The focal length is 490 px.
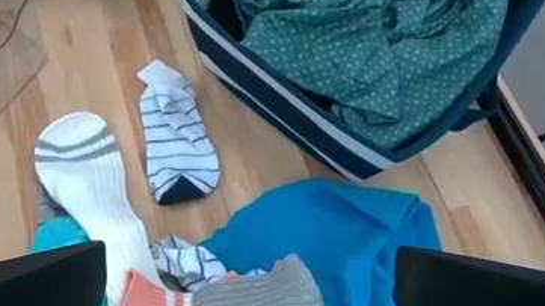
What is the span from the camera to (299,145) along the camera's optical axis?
553mm

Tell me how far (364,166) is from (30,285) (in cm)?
41.6

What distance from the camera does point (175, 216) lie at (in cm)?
50.9

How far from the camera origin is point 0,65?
1.602 ft

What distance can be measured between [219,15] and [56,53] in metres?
0.211

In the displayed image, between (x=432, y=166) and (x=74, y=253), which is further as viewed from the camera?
(x=432, y=166)

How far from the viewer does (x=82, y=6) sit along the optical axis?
614 millimetres

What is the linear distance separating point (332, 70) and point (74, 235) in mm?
289

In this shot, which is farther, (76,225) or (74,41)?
(74,41)

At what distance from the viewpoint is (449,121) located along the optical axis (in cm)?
46.2

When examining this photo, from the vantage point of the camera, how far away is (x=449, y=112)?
470 mm

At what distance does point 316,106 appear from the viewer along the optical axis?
44.4 cm

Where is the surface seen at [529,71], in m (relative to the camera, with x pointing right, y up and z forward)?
(0.854, 0.270, 1.799)

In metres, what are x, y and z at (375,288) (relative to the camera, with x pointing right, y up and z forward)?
(0.094, -0.128, 0.468)

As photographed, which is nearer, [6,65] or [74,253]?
[74,253]

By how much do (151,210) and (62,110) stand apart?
16.3 centimetres

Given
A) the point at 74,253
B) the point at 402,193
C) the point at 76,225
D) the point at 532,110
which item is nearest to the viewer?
the point at 74,253

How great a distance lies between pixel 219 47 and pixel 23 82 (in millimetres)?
244

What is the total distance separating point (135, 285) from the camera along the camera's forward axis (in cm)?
41.0

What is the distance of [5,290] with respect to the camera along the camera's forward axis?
6.4cm

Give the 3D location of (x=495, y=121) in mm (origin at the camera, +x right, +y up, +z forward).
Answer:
(255, 35, 609)

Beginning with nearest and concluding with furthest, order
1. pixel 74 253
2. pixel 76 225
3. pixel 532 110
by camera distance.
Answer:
pixel 74 253, pixel 76 225, pixel 532 110

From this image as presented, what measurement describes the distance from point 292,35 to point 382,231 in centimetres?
21.5
